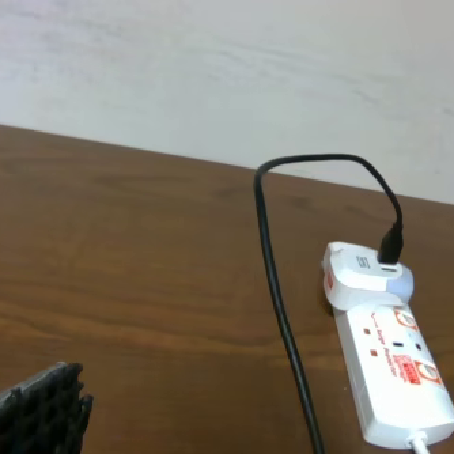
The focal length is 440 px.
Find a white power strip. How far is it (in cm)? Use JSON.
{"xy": [408, 416], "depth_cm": 28.2}
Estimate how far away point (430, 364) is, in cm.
32.5
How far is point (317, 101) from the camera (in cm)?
57.8
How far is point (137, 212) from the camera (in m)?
0.466
